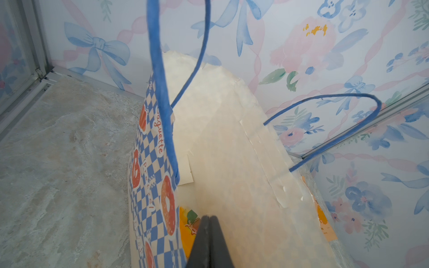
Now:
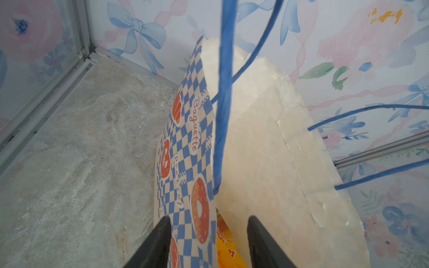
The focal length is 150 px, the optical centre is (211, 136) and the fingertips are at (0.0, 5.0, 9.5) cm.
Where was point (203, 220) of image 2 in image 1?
[171, 212]
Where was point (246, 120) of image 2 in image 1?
[214, 125]
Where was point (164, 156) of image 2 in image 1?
[134, 166]
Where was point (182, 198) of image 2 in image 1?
[153, 201]
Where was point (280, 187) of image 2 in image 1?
[249, 180]
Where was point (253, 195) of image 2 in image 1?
[228, 193]
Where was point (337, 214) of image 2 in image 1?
[294, 193]
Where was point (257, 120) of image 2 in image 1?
[224, 123]
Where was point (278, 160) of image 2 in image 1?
[245, 156]
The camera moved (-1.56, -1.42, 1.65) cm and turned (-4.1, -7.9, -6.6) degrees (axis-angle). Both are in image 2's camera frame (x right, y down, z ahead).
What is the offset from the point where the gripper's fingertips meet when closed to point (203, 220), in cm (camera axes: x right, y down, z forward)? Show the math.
Same point in image 1: (171, 212)
Lens distortion: small
Without the rotation = (171, 212) rotated by (4.1, 7.9, 6.6) degrees = (186, 193)
Parallax in y = 193 - 220 = -27 px
Pixels from centre = 193 - 136 = 57 px
Depth = (focal length * move down - pixels from centre * move ahead) / parallax = (150 * (-1.42) - 57 * 1.65) / (-27) = (-213 - 94.05) / (-27) = -307.05 / (-27) = 11.4 cm
Right of the camera ≈ -0.6 cm
Down from the camera ≈ 6.0 cm
From the fingertips = (right, down, depth) - fingertips = (-0.6, 6.0, 11.4) - (0.0, 5.0, 9.5) = (-0.6, 1.0, 1.9) cm
Would the fingertips close on that exact spot? maybe
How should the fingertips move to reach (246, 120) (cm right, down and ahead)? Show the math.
Same point in image 1: (214, 125)
Lens distortion: small
Without the rotation = (214, 125) rotated by (4.1, 7.9, 6.6) degrees = (237, 116)
Parallax in x = 237 - 246 = -9 px, too small to triangulate
Depth by eye ≈ 30.0 cm
Right of the camera ≈ 6.9 cm
Down from the camera ≈ -2.8 cm
From the fingertips = (right, down, depth) - fingertips = (6.9, -2.8, 30.0) - (0.0, 5.0, 9.5) = (6.9, -7.8, 20.5) cm
Would the fingertips close on that exact spot? no
